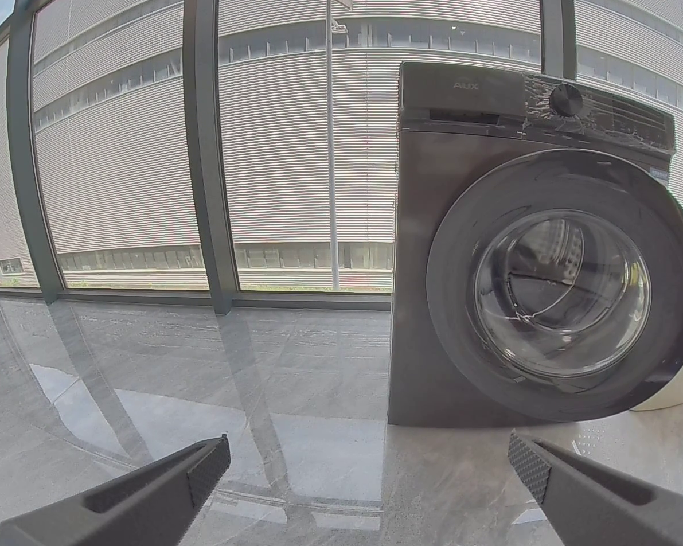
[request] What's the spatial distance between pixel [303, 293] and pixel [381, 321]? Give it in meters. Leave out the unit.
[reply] 0.42
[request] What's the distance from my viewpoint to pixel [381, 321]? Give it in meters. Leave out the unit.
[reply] 1.28
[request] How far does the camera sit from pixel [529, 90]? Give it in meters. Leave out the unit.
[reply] 0.40
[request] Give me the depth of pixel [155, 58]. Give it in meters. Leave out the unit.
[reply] 1.10
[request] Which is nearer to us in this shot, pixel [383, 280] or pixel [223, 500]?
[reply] pixel [223, 500]
